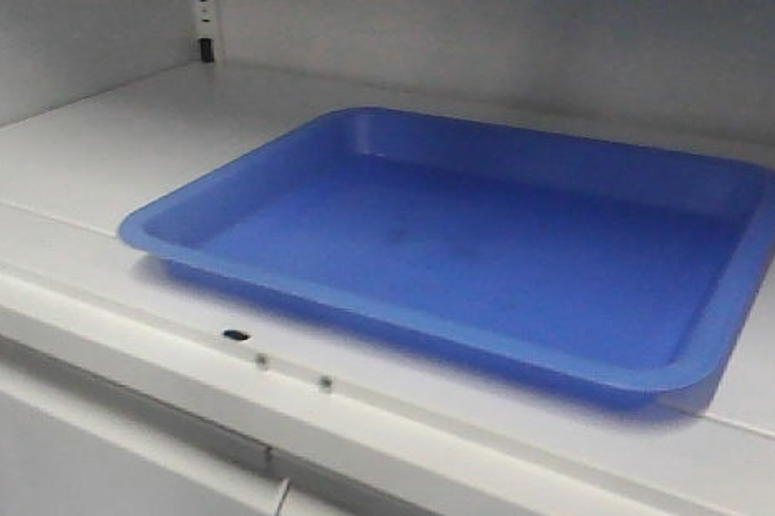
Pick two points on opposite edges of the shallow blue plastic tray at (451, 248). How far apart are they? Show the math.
Actual size: about 33.2 cm
Edge pixels: (154, 203), (754, 295)
Size in the image = sqrt((754 - 154)^2 + (295 - 203)^2) = 607 px
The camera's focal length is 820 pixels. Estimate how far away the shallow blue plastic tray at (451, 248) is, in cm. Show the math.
Distance from the camera = focal length * actual size / size in the image = 820 * 33.2 / 607 = 44.9 cm
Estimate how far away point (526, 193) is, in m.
0.56
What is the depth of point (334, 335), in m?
0.41
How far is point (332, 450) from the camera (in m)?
0.37
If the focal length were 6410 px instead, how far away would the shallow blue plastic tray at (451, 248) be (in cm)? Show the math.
Distance from the camera = focal length * actual size / size in the image = 6410 * 33.2 / 607 = 350.6 cm
